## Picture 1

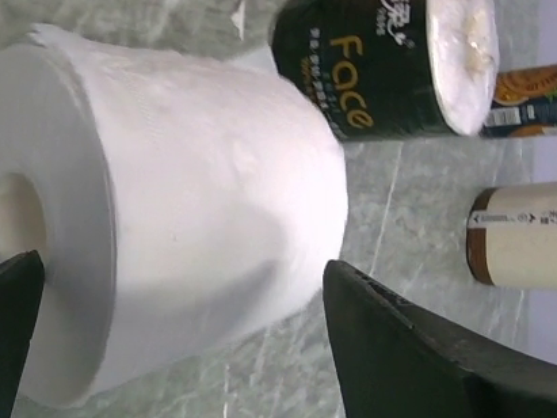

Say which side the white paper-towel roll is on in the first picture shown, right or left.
left
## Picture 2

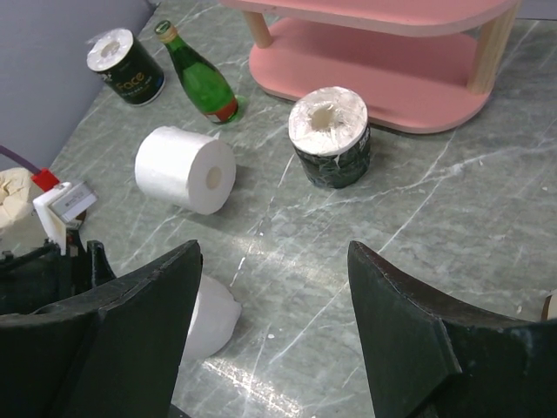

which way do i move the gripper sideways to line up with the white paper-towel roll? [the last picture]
left
